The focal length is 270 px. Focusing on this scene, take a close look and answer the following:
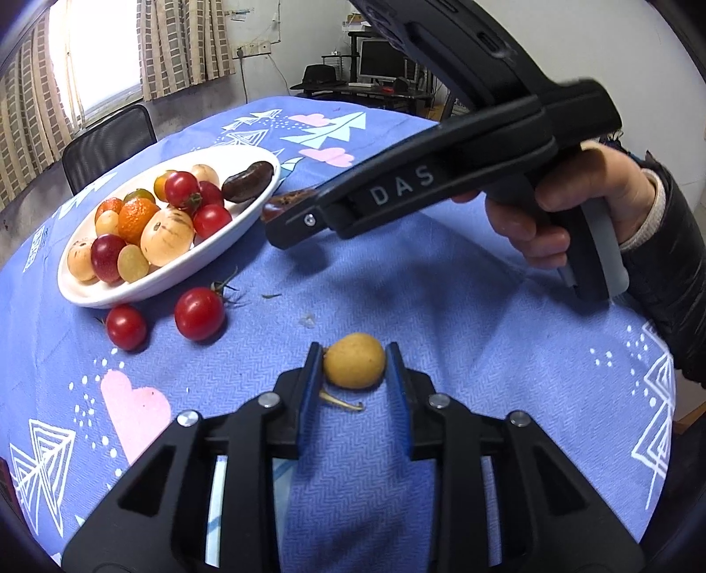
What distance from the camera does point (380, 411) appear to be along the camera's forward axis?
0.11m

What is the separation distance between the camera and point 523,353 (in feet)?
0.42

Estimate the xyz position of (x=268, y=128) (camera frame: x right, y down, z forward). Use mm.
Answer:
(-150, -271, 412)

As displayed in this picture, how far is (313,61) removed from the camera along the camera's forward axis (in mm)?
1299

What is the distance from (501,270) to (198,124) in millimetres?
686

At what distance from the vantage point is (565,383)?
0.11 m

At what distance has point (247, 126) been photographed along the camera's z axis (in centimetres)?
42.0

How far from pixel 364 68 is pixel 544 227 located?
1.89 meters

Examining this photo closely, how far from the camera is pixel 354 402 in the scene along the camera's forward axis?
0.390 feet

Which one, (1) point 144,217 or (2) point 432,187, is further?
(1) point 144,217

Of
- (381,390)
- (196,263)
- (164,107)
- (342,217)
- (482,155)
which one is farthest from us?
(164,107)

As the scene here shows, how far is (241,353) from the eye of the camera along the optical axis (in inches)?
5.42

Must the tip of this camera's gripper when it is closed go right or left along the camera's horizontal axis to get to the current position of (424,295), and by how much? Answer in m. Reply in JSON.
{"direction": "right", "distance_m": 0.044}

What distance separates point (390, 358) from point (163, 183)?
0.901ft

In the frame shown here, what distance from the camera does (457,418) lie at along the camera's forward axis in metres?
0.06

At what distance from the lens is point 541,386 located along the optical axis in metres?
0.11

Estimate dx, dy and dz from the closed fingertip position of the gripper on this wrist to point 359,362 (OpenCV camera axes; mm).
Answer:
(3, 1, -16)

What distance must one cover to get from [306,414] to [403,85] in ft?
4.62

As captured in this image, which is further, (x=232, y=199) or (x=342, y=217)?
(x=232, y=199)

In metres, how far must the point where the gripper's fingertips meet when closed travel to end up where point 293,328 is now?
0.04

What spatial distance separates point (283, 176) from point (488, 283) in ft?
0.77

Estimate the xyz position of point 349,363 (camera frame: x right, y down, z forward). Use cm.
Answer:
(-0.1, 3.6, 11.4)

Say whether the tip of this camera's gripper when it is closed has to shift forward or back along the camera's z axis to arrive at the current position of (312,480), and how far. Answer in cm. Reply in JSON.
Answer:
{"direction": "back", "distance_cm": 3.9}

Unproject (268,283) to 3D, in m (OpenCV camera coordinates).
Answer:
(-0.056, 0.002, 0.175)

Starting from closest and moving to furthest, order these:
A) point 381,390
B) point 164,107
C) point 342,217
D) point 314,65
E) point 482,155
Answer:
point 482,155, point 342,217, point 381,390, point 164,107, point 314,65

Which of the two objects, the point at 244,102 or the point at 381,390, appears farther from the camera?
the point at 244,102

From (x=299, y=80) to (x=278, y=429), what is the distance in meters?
1.83
